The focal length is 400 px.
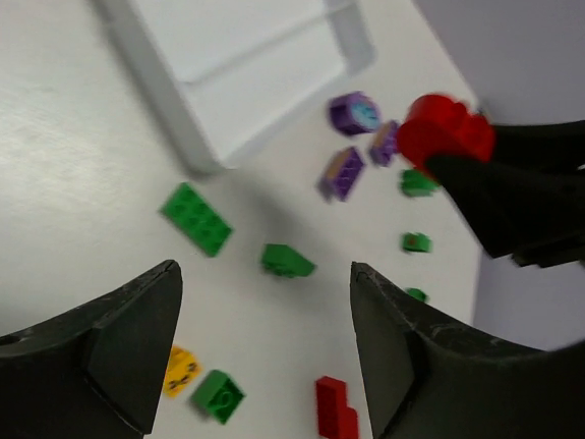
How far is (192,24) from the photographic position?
336 millimetres

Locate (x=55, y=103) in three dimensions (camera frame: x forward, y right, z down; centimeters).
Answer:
(26.4, -16.1, -7.8)

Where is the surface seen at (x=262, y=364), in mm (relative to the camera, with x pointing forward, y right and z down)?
(398, -30, 145)

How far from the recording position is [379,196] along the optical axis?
552 millimetres

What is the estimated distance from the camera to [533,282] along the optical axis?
79.1 cm

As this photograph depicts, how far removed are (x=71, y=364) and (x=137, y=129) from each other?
10.51 inches

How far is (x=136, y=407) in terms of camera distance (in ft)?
0.332

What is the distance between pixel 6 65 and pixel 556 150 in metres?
0.353

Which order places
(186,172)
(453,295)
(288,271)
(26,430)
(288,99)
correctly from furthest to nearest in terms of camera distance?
(453,295) → (288,99) → (288,271) → (186,172) → (26,430)

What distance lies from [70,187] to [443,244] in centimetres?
59.6

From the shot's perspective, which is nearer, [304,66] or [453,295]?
[304,66]

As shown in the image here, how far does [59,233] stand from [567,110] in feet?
2.944

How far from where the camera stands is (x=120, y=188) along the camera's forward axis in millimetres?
296

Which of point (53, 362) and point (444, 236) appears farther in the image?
point (444, 236)

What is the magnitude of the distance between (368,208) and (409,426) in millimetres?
462

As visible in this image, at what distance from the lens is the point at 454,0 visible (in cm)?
60.8

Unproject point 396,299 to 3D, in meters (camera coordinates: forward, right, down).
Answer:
(0.104, 0.027, 0.021)

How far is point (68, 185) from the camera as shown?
27.0 centimetres

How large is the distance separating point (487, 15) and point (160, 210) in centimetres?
59.2

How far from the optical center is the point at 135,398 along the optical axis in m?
0.100

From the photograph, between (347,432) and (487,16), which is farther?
(487,16)

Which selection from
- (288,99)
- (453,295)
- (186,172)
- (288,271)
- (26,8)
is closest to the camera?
(26,8)

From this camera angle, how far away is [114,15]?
27.7 centimetres
